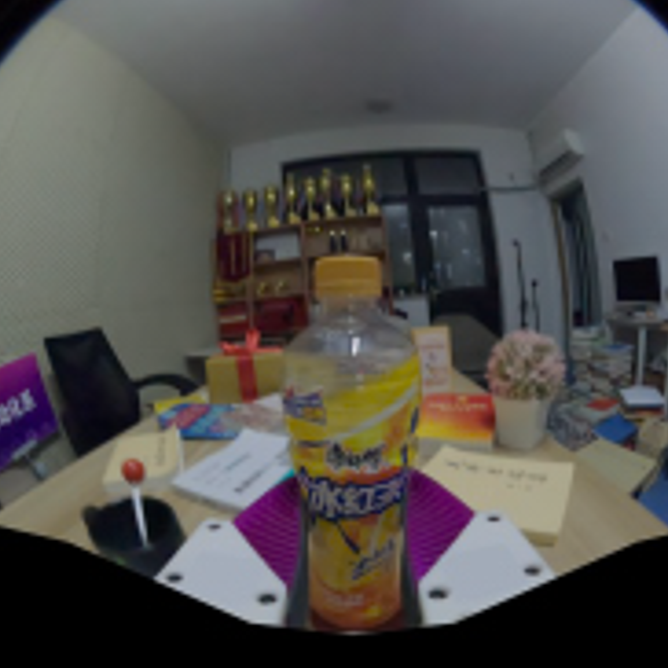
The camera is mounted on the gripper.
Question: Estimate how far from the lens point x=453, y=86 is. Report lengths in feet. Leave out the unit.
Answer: 7.1

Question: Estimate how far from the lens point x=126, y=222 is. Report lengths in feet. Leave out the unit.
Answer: 5.7

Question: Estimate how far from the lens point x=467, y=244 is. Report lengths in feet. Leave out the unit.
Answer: 10.3

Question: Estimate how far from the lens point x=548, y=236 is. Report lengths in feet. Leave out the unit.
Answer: 9.7

